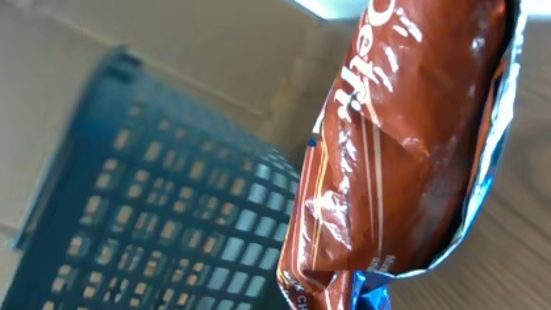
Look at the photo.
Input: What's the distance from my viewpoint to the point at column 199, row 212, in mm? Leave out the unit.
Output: 424
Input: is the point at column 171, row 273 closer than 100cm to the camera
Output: Yes.
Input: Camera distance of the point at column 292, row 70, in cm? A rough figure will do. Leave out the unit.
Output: 90
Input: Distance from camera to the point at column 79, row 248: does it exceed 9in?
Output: Yes.
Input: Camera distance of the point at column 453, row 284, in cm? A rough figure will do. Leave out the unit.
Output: 29
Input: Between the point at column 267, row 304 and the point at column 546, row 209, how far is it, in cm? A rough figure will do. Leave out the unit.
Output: 33
